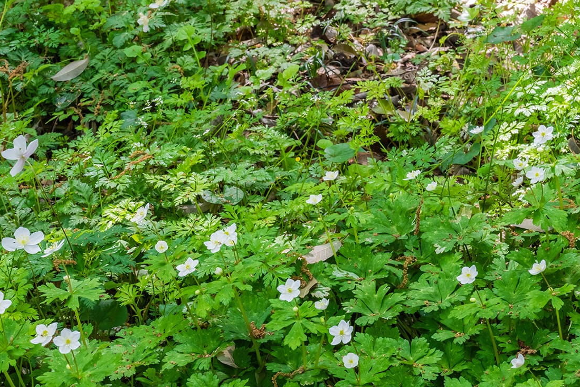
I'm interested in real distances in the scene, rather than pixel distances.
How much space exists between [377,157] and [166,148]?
3.02ft

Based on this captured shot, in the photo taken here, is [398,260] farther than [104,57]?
No

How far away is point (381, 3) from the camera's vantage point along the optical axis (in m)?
3.79

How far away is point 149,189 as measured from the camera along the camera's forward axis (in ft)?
9.23

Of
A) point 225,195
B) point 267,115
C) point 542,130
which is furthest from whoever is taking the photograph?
point 267,115

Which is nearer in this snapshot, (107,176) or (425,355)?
(425,355)

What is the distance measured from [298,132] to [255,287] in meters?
1.12

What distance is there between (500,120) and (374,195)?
642 mm

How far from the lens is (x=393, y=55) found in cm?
338

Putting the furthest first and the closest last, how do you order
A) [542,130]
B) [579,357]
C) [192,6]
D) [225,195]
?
[192,6] → [225,195] → [542,130] → [579,357]

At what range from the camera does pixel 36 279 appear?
259 cm

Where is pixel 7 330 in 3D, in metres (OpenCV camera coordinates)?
(-0.86, 0.42, 2.16)

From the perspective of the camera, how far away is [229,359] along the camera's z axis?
6.97 ft

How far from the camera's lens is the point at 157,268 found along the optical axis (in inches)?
84.2

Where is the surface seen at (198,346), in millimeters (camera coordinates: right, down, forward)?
(-269, 450, 2058)

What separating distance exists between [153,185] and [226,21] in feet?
4.32

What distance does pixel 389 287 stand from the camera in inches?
88.8

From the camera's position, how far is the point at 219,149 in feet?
9.81

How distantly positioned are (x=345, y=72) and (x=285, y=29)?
0.42 metres

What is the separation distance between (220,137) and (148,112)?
1.31 ft

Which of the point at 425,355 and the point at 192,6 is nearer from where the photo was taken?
the point at 425,355

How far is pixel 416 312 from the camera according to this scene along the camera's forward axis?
226 cm

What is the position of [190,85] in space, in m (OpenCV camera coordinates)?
(-0.44, -0.48, 3.14)
